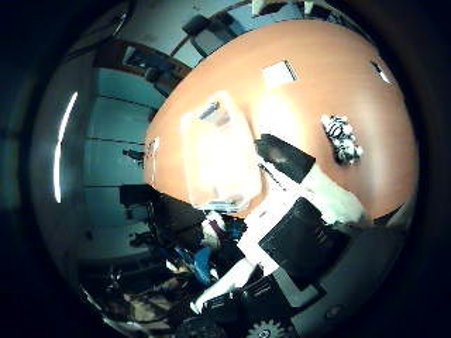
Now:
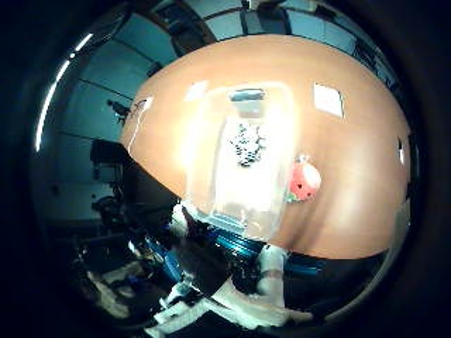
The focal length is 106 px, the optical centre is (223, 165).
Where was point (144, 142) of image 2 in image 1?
[163, 175]
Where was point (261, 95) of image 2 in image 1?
[214, 106]
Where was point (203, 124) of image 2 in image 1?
[189, 142]
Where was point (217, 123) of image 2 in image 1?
[202, 138]
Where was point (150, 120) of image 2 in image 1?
[161, 156]
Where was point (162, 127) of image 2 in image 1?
[172, 157]
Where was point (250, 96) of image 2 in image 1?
[209, 110]
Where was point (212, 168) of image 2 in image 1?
[208, 171]
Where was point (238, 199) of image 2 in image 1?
[235, 189]
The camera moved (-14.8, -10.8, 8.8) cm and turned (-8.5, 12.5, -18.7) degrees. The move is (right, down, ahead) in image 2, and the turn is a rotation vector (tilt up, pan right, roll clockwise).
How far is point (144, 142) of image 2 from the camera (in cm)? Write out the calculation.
In image 1: (163, 175)
Lens distortion: too large to triangulate
Estimated depth ≈ 87.8 cm
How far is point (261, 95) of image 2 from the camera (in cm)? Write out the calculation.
In image 1: (214, 106)
Lens distortion: too large to triangulate
Estimated depth ≈ 29.4 cm
